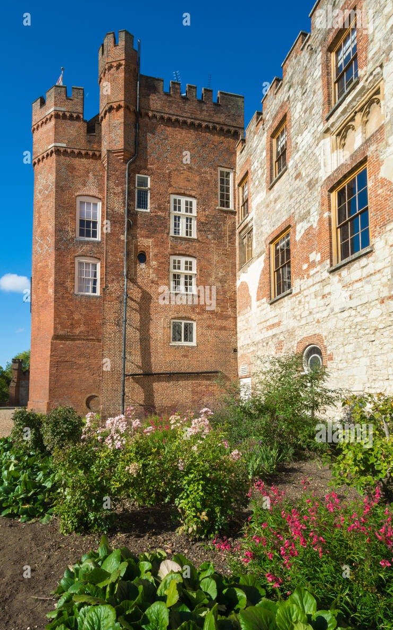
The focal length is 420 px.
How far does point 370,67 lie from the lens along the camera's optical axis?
969 cm

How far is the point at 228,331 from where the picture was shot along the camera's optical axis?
772 inches

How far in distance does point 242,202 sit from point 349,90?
972 cm

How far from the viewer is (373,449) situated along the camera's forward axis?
5860 mm

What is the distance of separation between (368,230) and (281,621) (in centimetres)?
871

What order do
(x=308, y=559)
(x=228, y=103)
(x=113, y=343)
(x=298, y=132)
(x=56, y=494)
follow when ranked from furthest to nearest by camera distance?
(x=228, y=103)
(x=113, y=343)
(x=298, y=132)
(x=56, y=494)
(x=308, y=559)

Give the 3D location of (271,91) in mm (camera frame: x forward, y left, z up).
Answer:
(16031, -2829, 8482)

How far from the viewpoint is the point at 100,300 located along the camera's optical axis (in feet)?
64.1

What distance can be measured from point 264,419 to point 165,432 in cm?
231

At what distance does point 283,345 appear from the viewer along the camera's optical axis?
1410 centimetres

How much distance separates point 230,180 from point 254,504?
18354 millimetres

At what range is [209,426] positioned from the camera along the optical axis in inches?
301

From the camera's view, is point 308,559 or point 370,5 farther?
point 370,5

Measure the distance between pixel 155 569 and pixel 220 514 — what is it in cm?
194

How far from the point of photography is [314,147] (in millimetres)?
12393

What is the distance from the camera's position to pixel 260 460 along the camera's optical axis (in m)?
7.98

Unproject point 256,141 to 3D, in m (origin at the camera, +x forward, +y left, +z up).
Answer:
(17.85, -2.51, 7.34)

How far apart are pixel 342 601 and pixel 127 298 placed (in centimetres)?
1581

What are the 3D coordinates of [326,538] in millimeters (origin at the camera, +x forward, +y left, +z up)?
(3951, -1228, -2110)

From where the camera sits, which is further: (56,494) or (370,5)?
(370,5)

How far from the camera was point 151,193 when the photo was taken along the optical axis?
1948 cm

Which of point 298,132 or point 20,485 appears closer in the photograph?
point 20,485

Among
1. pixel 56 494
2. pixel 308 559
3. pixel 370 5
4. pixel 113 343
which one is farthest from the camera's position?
pixel 113 343
